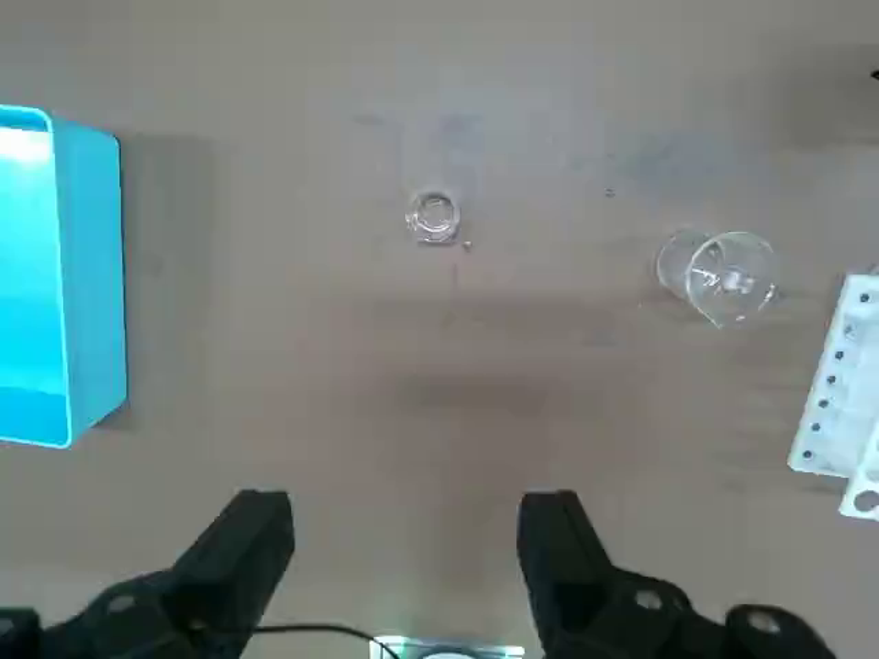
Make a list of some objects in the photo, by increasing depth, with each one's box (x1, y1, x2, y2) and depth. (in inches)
blue plastic bin: [0, 106, 126, 448], 20.0 in
clear glass beaker: [657, 228, 779, 327], 21.4 in

